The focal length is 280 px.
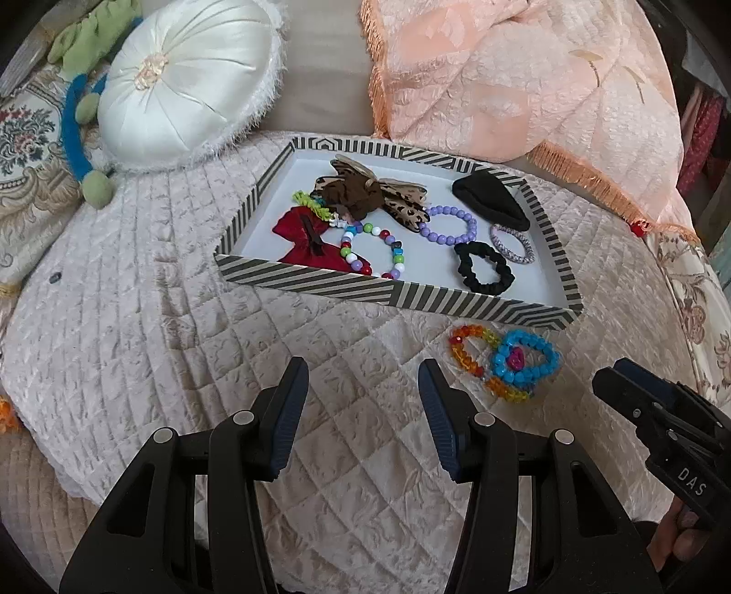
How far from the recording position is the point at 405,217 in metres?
0.270

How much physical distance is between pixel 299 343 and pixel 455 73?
1.471 ft

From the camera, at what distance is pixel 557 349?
21.8 cm

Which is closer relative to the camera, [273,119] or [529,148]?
[529,148]

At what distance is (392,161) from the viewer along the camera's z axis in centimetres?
34.6

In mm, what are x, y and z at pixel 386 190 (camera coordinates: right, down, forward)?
(26, -116, 284)

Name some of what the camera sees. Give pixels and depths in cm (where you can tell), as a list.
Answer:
- beaded bracelet (373, 249)
- fringed blanket (526, 82): 30.2 cm
- bow (306, 240): 24.4 cm
- bed (160, 320): 19.9 cm
- scrunchie (484, 267): 26.4 cm
- hair clip (389, 197): 29.2 cm

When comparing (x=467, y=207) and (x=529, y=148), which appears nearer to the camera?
(x=467, y=207)

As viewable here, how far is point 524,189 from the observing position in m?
0.327

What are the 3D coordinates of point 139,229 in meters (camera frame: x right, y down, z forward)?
(-0.280, -0.088, 0.266)

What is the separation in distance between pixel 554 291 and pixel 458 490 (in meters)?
0.216

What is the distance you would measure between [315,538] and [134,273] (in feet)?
0.971

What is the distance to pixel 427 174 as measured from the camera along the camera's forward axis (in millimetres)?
353

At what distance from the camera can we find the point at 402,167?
35.0 centimetres

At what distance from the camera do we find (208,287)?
22.9 cm

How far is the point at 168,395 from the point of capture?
0.542 feet

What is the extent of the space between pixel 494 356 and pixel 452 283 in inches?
3.10

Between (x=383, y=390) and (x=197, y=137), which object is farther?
(x=197, y=137)
